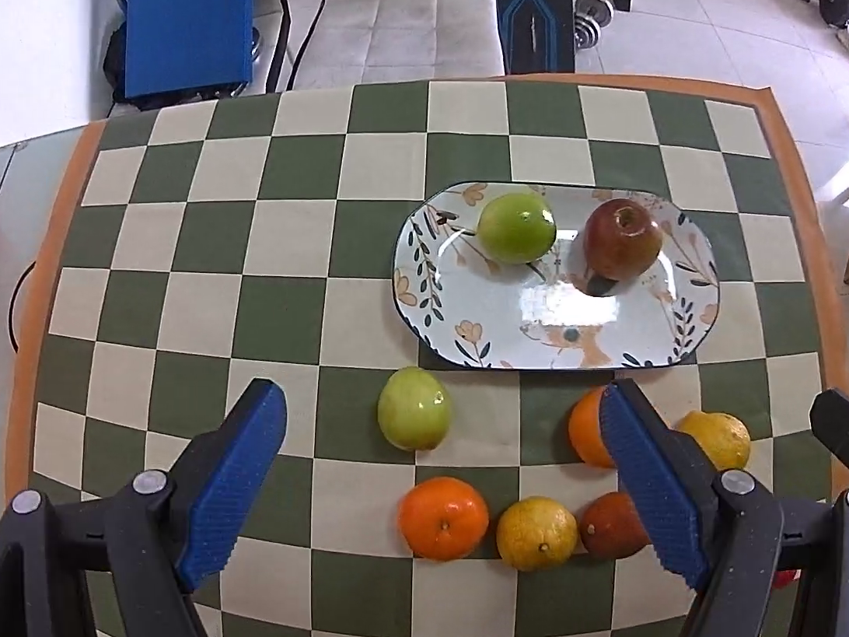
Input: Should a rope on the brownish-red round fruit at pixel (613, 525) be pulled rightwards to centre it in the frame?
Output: no
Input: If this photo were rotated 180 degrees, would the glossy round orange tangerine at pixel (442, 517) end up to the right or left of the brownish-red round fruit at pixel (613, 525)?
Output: right
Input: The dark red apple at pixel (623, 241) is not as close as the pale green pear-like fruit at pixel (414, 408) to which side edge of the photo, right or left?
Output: left
